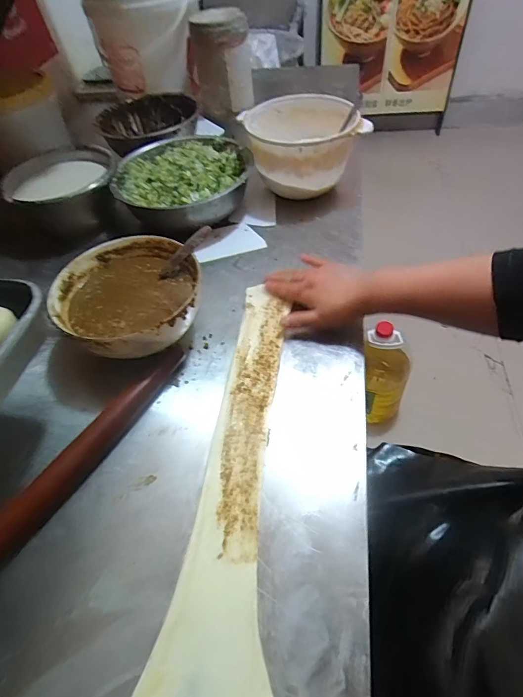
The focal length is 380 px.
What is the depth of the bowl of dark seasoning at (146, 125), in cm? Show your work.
Edges: (100, 135), (196, 104)
True size ~ 21.4 cm
Size in the image = sqrt((196 - 100)**2 + (135 - 104)**2) = 101 px
Distance = focal length * true size / size in the image = 380 * 21.4 / 101 = 80.5 cm
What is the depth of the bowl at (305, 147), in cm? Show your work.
Edges: (239, 122), (372, 122)
True size ~ 23.1 cm
Size in the image = 372 - 239 = 133 px
Distance = focal length * true size / size in the image = 380 * 23.1 / 133 = 66.0 cm
